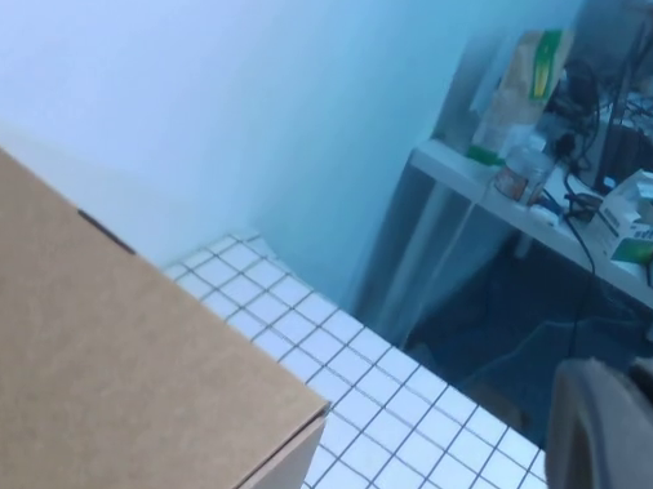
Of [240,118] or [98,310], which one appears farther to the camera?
[240,118]

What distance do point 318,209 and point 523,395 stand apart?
117.1cm

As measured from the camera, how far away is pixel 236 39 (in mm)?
778

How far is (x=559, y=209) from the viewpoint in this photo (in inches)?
50.33

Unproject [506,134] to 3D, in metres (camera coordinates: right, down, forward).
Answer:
(0.302, -0.184, 1.321)

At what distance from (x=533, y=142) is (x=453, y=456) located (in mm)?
785

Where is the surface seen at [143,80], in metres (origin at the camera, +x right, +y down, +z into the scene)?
(-0.161, -0.145, 0.698)

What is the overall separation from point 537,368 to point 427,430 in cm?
146.9

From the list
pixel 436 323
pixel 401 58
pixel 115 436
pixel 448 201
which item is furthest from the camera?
pixel 436 323

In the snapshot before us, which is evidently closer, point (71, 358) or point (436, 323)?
point (71, 358)

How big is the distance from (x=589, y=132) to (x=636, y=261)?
0.387 metres

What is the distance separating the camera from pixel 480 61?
4.528ft

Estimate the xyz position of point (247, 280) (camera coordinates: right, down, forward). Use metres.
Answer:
(-0.092, 0.042, 0.908)

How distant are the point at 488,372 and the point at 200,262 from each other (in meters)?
1.380

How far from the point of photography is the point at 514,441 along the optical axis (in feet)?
2.733

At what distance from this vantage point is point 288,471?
15.44 inches

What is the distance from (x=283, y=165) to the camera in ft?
3.241

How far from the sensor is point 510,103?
130.3cm

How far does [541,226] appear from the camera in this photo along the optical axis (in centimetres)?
124.2

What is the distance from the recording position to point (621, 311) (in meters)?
2.460

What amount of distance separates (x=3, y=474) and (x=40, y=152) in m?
0.372

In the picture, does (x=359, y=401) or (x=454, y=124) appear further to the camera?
(x=454, y=124)

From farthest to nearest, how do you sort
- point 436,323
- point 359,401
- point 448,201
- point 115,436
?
point 436,323, point 448,201, point 359,401, point 115,436
